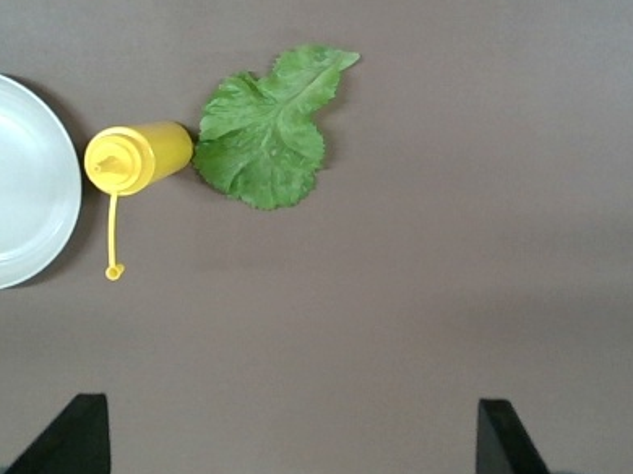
Q: Filling the blank in 'the yellow squeeze bottle at column 125, row 158 is to the ___ of the green lettuce leaf', which word makes it true, left or right? Answer in JSON.
A: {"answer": "left"}
Q: In image pixels, stepping by dx = x of the green lettuce leaf minus x of the yellow squeeze bottle at column 125, row 158 moves you which way, left or right? Answer in JSON.
A: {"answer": "right"}
